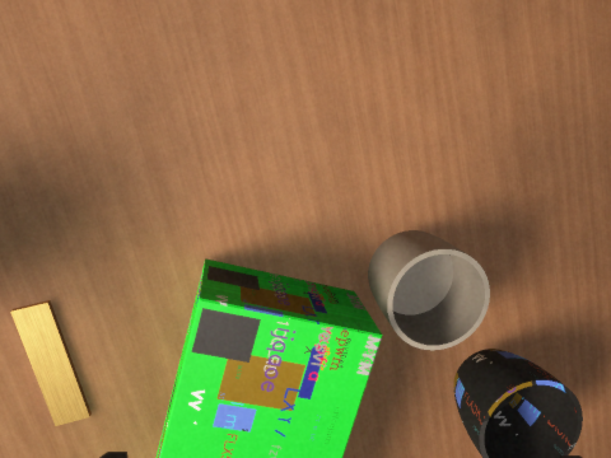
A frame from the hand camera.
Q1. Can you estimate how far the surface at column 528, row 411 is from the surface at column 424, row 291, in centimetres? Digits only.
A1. 10.2

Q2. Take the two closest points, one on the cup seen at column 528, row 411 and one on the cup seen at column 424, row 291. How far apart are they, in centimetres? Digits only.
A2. 3.5

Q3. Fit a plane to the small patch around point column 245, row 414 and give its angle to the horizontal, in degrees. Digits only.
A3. 0

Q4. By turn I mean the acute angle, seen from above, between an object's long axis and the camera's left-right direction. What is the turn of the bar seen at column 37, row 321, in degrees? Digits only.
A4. 78

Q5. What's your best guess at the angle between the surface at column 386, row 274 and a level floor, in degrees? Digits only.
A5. 89

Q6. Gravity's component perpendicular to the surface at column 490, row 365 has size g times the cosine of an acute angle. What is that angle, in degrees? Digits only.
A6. 82

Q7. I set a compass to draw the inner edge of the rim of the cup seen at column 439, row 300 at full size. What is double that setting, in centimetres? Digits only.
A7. 4.7

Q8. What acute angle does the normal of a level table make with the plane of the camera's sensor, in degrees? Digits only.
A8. 74

